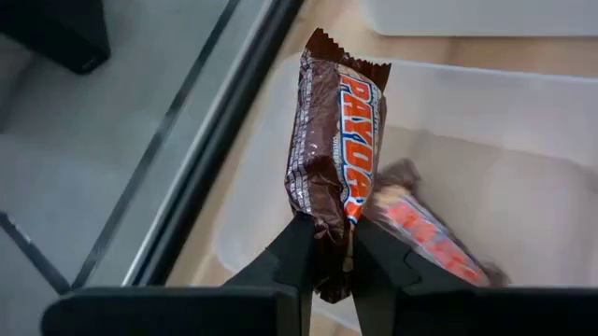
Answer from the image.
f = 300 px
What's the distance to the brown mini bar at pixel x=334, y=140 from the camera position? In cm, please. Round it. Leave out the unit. 10
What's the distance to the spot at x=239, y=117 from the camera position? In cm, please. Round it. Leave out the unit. 25
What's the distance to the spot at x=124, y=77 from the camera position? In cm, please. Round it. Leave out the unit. 177
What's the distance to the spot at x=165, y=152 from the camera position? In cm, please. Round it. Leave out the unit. 149
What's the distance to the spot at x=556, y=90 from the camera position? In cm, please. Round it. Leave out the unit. 12
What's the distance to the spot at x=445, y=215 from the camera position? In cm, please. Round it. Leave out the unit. 18
